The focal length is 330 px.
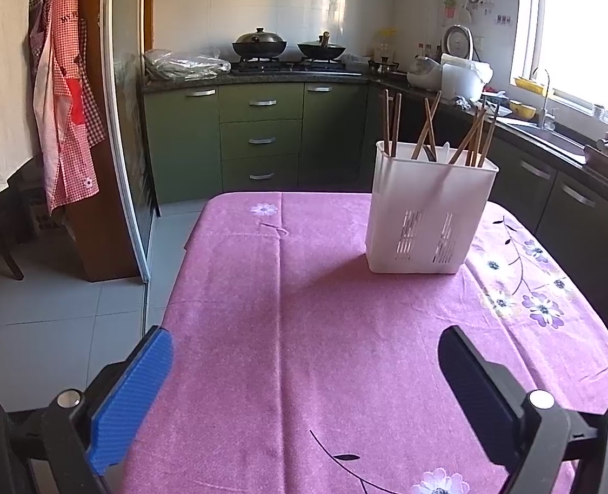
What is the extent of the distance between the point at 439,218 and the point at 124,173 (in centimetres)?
116.7

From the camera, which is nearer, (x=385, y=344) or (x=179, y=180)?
(x=385, y=344)

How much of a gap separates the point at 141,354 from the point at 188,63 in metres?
1.848

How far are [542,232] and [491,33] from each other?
4.253 ft

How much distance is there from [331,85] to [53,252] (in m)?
1.900

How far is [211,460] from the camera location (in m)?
0.223

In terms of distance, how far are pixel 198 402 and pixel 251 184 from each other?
1807 millimetres

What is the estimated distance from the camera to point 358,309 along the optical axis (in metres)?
0.376

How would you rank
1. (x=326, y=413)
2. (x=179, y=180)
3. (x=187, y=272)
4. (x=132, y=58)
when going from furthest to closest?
(x=179, y=180)
(x=132, y=58)
(x=187, y=272)
(x=326, y=413)

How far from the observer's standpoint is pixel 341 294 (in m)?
0.395

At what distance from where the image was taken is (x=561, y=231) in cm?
81.8

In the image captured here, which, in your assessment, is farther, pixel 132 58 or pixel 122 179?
pixel 132 58

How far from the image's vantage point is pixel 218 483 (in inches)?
8.14

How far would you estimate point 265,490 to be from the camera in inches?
8.11

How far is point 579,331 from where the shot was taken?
33.2 centimetres

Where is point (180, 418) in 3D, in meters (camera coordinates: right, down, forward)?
(-0.109, 0.152, 0.252)

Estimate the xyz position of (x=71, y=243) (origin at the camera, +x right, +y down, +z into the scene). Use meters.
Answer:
(-1.374, -0.013, 1.620)

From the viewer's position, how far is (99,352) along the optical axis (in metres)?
1.087

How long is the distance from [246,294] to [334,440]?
0.661ft

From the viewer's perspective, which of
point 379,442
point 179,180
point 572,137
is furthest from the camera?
point 179,180

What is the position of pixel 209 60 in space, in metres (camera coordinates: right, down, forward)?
(-0.533, -1.045, 1.602)

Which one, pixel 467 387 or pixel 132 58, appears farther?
pixel 132 58

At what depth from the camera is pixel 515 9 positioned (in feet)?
3.819
